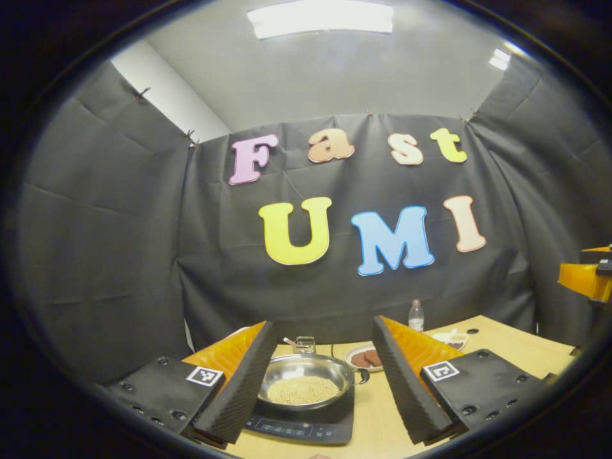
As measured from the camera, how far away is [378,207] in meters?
0.92

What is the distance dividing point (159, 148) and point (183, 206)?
0.46 meters

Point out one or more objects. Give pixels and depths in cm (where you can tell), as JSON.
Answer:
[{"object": "pot", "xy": [305, 380], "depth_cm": 44.1}, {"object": "short dark handle", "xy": [364, 375], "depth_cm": 36.9}, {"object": "wooden tabletop", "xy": [502, 348]}, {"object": "clear bottle", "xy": [415, 315]}, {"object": "black induction cooktop", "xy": [305, 425]}]

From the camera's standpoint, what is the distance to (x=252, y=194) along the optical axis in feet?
3.43

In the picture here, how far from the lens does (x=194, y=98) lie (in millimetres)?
1706

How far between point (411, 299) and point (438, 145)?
3.417 feet

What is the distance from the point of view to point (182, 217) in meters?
1.05

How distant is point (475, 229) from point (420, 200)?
369 mm

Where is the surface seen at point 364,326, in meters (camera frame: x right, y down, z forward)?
(0.263, 0.498, 0.801)

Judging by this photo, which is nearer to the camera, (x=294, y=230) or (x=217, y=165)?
(x=294, y=230)

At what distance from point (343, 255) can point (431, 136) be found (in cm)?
103.3

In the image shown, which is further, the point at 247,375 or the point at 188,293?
the point at 188,293

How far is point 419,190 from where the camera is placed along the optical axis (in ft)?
2.99

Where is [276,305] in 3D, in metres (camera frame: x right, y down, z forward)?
(-0.138, 0.397, 0.882)

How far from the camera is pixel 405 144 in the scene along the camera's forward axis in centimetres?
100.4

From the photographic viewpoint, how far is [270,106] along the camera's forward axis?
86.83 inches

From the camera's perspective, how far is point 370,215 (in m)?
0.92

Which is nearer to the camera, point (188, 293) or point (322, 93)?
point (188, 293)
